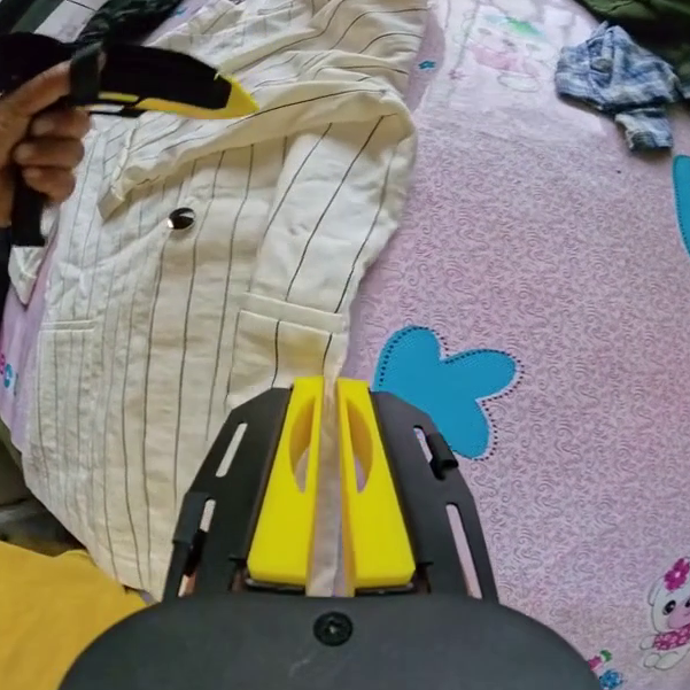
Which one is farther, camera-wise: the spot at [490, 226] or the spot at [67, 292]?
the spot at [67, 292]
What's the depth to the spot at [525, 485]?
around 14.9 cm
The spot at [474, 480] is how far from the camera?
around 15.6 cm
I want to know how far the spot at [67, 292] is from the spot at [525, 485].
around 42.6 cm
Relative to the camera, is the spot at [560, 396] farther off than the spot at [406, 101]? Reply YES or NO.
NO
